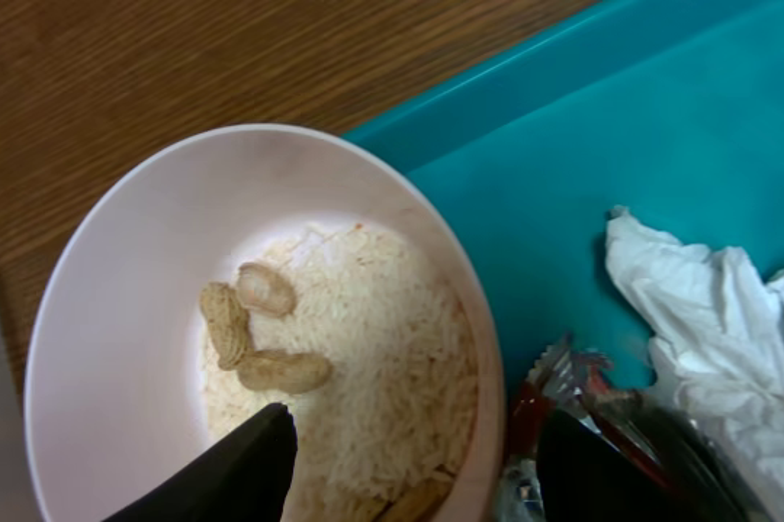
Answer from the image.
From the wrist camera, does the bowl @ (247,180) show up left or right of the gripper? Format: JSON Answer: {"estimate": "left"}
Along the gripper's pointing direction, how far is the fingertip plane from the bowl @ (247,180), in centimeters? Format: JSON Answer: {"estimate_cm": 5.3}
